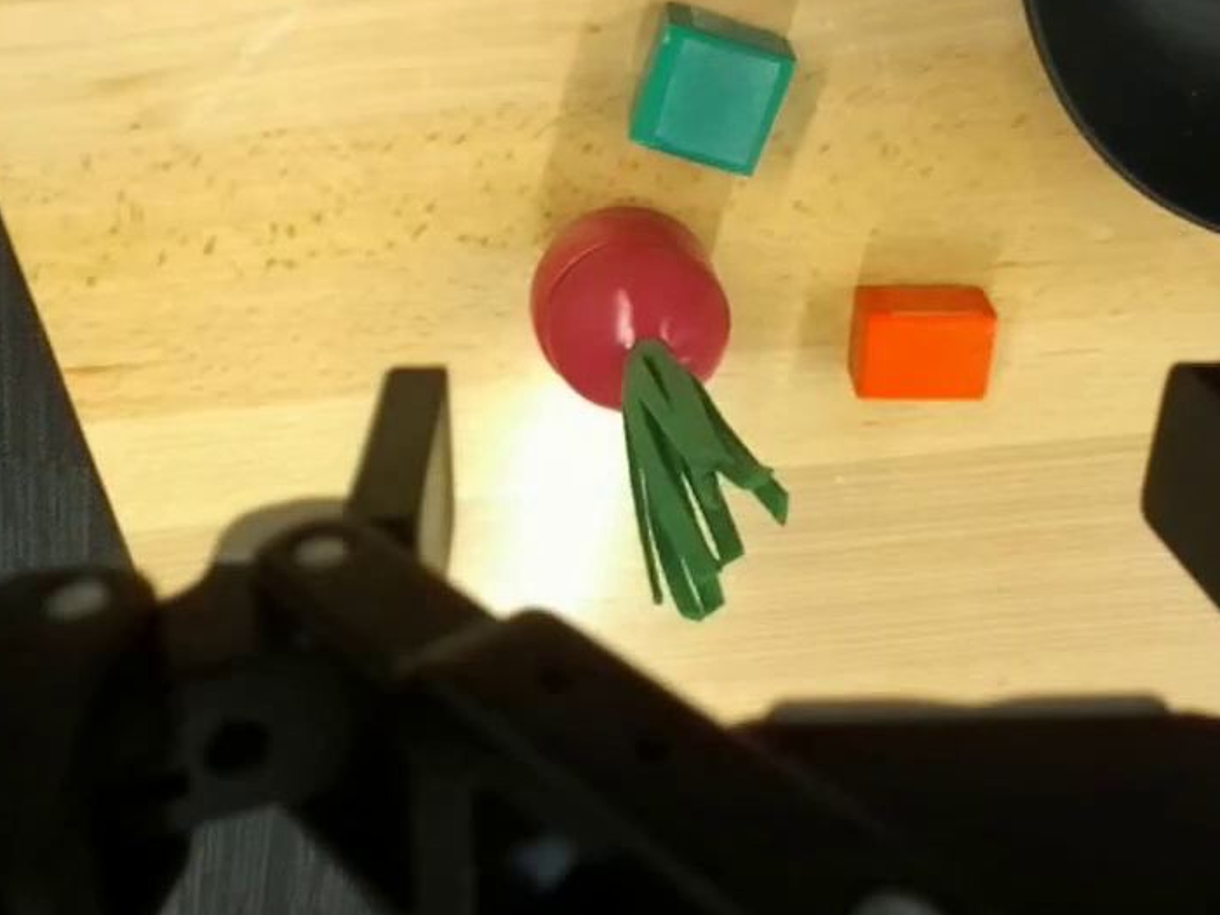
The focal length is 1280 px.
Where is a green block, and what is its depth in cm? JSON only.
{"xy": [721, 61], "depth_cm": 31.4}
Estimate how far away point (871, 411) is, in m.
0.39
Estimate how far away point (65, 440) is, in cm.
143.5
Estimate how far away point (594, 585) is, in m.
0.43
